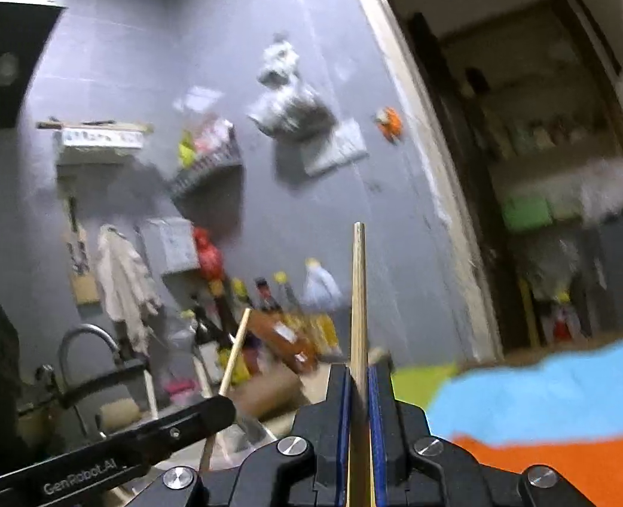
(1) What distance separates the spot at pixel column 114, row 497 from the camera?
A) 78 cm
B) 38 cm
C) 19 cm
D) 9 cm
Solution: B)
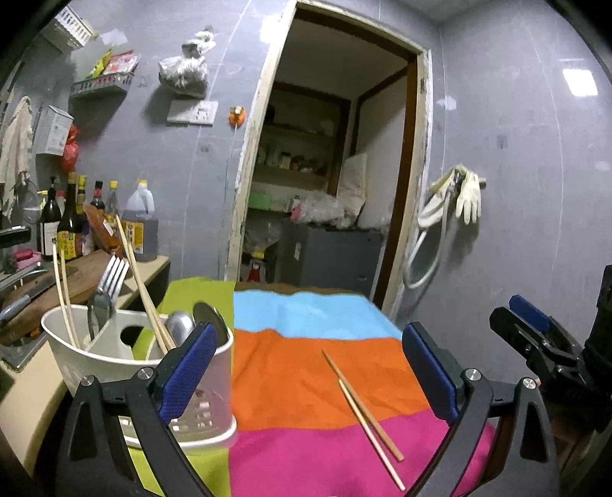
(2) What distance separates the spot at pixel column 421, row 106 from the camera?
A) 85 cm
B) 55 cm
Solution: A)
